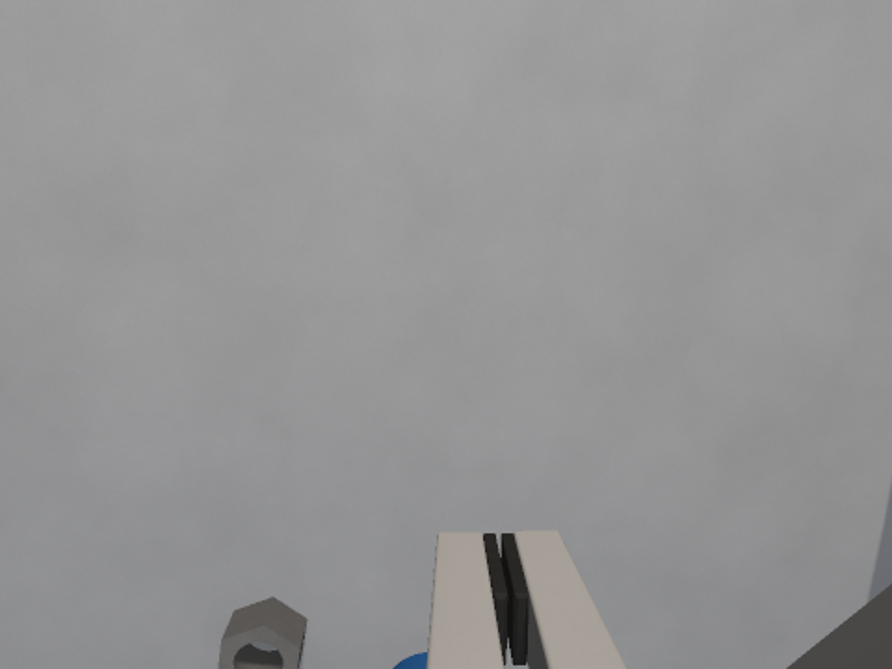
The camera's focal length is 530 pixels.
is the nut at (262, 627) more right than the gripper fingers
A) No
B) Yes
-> A
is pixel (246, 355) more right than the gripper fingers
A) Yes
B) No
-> B
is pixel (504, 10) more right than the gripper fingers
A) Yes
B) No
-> A
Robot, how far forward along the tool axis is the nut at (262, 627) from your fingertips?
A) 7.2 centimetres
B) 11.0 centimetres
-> B
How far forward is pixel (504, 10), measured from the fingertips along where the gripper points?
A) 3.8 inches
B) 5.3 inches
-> B
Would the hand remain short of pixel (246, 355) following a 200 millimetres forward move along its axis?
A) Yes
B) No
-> B
